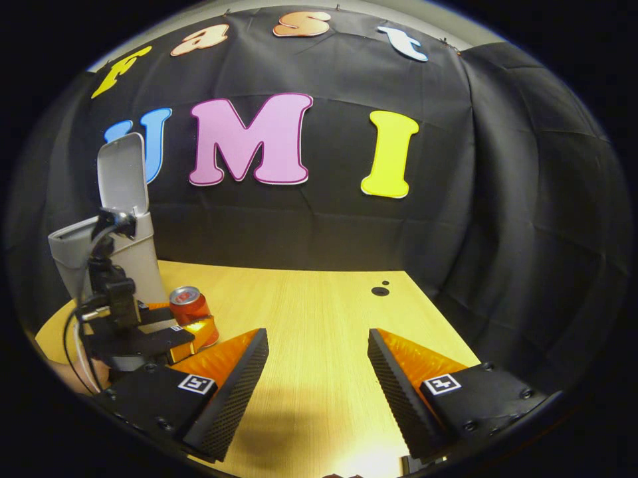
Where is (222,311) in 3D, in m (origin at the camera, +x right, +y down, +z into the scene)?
(-0.218, 0.188, 0.420)

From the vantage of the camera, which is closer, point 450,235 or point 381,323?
point 381,323

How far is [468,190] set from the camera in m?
0.612

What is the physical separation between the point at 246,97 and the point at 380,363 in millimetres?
654

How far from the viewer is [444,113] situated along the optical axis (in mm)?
493

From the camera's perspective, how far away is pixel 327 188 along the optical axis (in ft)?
1.851

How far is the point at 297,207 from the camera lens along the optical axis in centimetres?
58.0

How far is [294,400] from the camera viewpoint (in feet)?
0.719

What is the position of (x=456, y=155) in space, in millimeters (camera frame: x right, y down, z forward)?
(472, -326, 558)

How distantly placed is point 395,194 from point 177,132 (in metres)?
0.685

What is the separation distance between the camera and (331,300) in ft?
1.680

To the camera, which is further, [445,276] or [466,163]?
[445,276]

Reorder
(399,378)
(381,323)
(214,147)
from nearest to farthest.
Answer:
(399,378) → (381,323) → (214,147)

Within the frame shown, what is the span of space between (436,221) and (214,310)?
2.407 feet

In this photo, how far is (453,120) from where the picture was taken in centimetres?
50.5

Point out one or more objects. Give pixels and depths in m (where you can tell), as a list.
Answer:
- wooden table [315, 313]: 0.457 m
- bin [139, 255]: 0.266 m
- can [189, 309]

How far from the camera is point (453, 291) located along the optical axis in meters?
0.721

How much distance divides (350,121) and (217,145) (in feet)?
1.199
